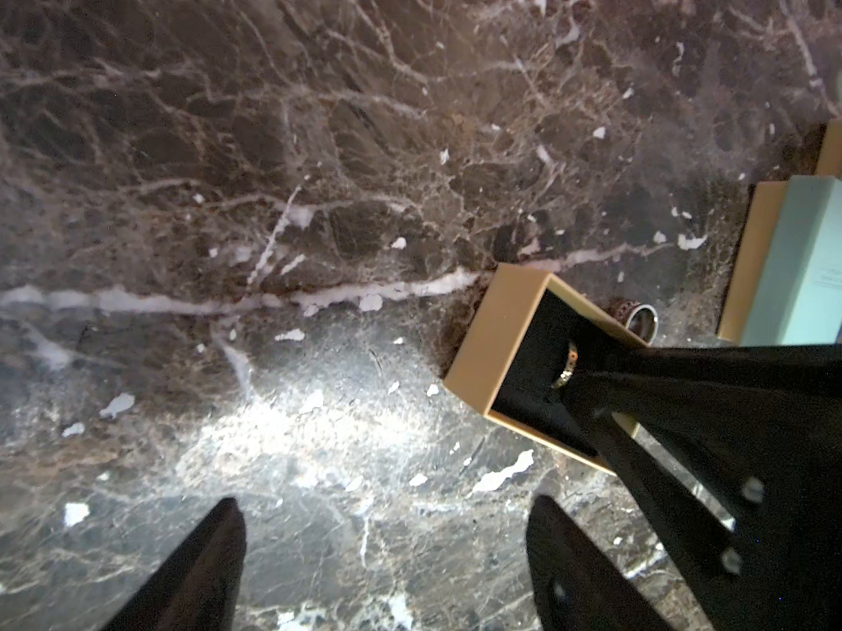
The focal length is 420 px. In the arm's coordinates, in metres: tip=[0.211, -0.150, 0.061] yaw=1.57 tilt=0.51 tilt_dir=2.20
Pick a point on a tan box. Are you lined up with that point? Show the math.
Tan box: at (518, 287)
Spot straight below the gripper: (320, 418)
Offset right in the picture ≈ 0.069 m
Offset up in the picture ≈ 0.039 m
Picture right, in the arm's axes = (cos(yaw), sin(yaw)) = (cos(1.57), sin(1.57)) = (0.001, 1.000)
Picture up, in the arm's axes = (-sin(yaw), cos(yaw)) = (-1.000, 0.001)
Move = offset right × picture right + offset up × picture up = 0.069 × (0.001, 1.000) + 0.039 × (-1.000, 0.001) = (-0.039, 0.069) m
New position = tip + move = (0.211, -0.150) + (-0.039, 0.069) = (0.172, -0.081) m
Length of the move = √((-0.039)² + 0.069²) = 0.079 m
Lined up (within 0.02 m)? 0.079 ≥ 0.02, so no
